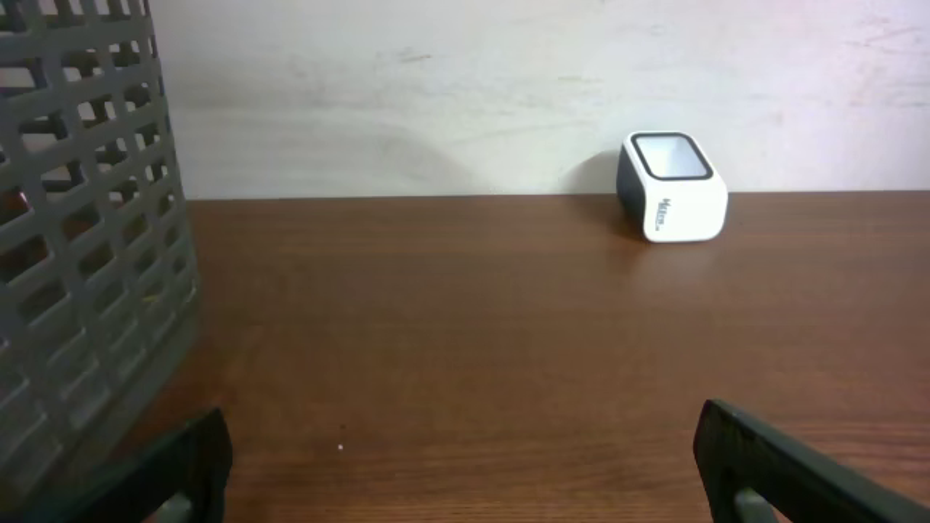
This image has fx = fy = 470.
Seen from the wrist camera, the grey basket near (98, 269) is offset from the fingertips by 20.1 centimeters to the left.
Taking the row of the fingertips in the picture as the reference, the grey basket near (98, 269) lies above it.
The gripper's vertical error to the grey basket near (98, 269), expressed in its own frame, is 4.3 centimeters down.
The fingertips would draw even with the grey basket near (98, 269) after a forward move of 15.6 centimeters.
